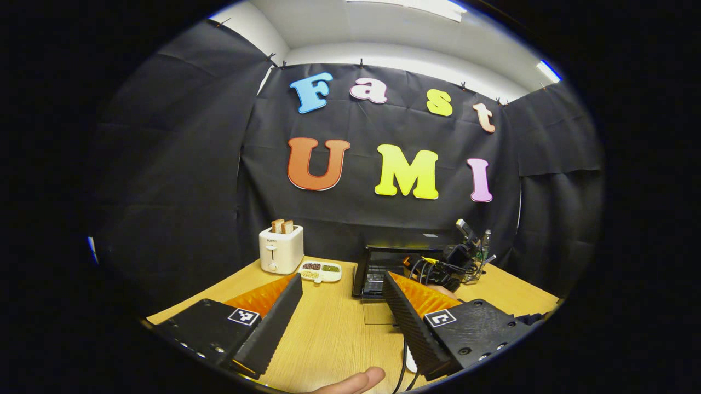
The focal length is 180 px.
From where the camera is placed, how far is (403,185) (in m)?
0.784

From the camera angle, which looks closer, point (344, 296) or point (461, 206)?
point (344, 296)

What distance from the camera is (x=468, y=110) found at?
0.781 meters

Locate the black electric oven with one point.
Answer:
[378, 267]

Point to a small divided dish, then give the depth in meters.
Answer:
[320, 271], 0.538 meters

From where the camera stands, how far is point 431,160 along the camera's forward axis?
78.7 centimetres

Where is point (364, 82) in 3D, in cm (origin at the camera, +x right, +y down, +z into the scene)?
(9.9, -80.1, 81.9)

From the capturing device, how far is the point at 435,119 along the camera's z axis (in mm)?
802

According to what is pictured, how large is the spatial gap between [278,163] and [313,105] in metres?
0.410

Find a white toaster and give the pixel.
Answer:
[281,249]

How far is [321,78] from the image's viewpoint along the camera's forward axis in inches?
31.68

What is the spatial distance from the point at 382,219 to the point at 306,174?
16.61 inches

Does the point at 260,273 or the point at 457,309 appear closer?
the point at 457,309

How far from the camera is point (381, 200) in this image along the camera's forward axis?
78.1 centimetres

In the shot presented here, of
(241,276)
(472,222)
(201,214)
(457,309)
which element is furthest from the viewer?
(472,222)

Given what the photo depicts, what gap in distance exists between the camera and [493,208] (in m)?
0.730

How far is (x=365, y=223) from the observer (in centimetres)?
77.4

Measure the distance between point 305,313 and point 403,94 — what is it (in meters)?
1.200

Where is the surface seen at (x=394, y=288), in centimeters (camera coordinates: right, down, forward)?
(3.4, 7.4, 11.1)

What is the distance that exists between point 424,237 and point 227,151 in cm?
88.1
